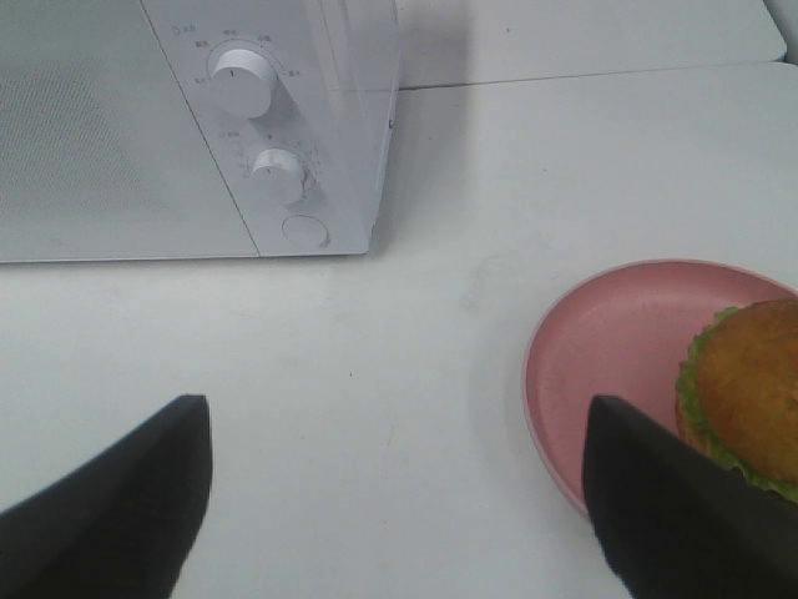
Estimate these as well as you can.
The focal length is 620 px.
Prompt: Forward gap along the tool axis between gripper tips and the pink plate at pixel (611, 361)? [inches]
Response: 10 in

Prompt: Find: distance between gripper tips and the burger at pixel (753, 387). [inches]
Response: 10 in

Prompt: In this picture, the pink plate at pixel (611, 361) is left of the gripper or right?
Response: right

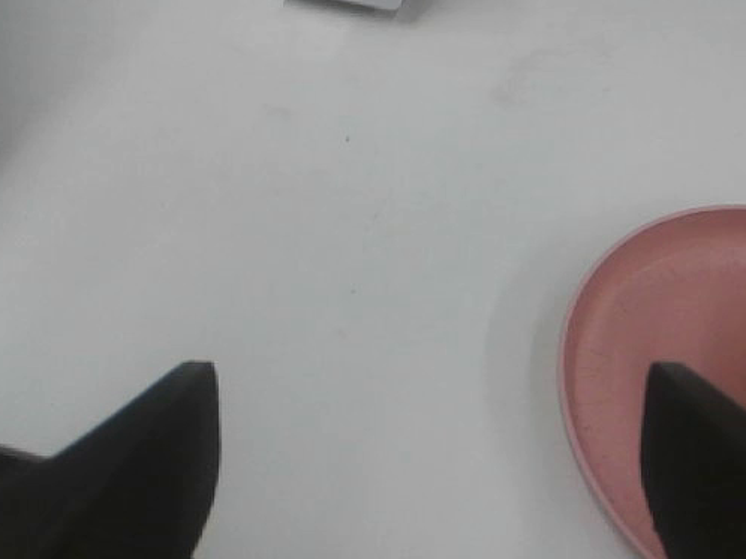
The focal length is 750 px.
Prompt: Forward gap along the tool axis between gripper tips and the pink plate at pixel (659, 339)? [inches]
Response: 9 in

Prompt: In this picture, the pink plate at pixel (659, 339) is left of the gripper or right?
Response: right

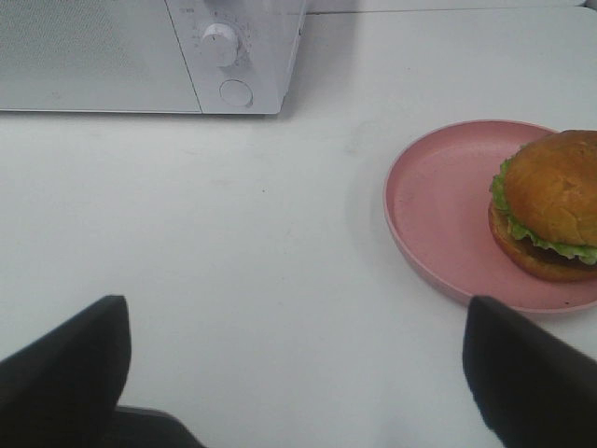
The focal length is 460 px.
Prompt: Forward gap along the tool axis between gripper tips and the burger at pixel (550, 206)? [inches]
Response: 8 in

Prompt: In this picture, the burger at pixel (550, 206) is left of the gripper or right?
Response: right

